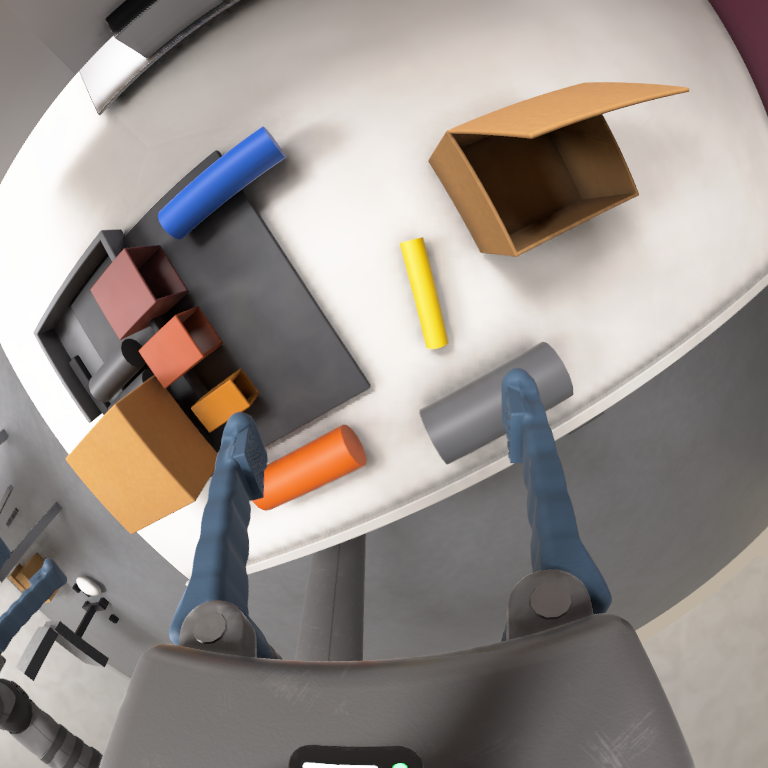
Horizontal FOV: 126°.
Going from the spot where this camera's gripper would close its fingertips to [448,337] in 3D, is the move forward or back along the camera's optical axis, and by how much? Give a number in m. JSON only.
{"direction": "forward", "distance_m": 0.158}

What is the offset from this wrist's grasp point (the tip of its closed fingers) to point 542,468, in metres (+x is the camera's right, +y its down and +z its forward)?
(0.053, 0.009, -0.075)

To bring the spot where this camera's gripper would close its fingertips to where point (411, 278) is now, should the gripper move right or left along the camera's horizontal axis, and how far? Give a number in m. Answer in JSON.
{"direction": "right", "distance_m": 0.027}

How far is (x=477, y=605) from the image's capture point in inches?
67.78

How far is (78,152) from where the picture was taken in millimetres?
232

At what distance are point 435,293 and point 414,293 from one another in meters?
0.02

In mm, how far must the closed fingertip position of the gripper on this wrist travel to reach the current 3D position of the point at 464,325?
189

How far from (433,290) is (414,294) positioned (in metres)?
0.02

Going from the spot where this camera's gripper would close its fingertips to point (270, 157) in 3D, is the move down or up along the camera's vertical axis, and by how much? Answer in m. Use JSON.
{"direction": "up", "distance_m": 0.201}

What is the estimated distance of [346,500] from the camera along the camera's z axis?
410 millimetres

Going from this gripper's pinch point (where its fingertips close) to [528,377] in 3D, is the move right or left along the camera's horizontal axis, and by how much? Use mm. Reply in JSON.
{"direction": "right", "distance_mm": 71}

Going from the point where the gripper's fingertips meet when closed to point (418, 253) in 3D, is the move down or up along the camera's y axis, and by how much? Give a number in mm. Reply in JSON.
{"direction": "up", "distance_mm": 128}

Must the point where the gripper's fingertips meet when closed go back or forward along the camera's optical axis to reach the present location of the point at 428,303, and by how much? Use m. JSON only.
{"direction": "forward", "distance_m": 0.124}

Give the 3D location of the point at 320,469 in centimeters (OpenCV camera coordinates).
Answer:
(-6.3, 8.4, 33.4)

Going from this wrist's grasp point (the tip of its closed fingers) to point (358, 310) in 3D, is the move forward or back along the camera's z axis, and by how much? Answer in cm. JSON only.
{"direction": "forward", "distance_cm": 14.7}

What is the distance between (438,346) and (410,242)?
0.10 meters

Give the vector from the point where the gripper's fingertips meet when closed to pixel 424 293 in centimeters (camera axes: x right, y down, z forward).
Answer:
(3.8, -9.6, 12.0)

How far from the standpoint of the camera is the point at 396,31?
0.699 ft

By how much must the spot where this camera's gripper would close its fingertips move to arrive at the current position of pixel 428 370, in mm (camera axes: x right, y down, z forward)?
(47, -31, 171)

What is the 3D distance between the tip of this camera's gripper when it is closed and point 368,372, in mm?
174
